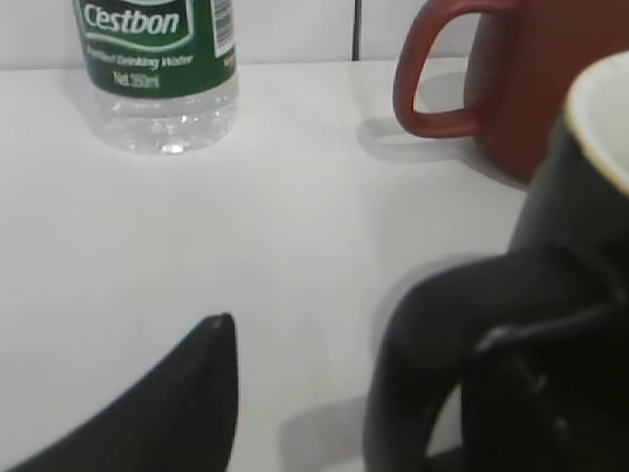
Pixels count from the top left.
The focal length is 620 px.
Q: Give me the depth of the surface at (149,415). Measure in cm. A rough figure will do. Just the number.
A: 8
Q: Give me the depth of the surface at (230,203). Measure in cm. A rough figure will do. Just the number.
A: 23
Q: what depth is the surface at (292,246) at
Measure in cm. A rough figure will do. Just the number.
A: 21
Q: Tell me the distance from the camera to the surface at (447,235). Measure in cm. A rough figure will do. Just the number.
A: 21
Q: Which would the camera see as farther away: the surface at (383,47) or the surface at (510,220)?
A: surface at (383,47)
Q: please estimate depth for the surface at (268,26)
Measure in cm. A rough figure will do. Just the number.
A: 32
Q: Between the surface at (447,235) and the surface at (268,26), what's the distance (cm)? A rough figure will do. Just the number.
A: 17
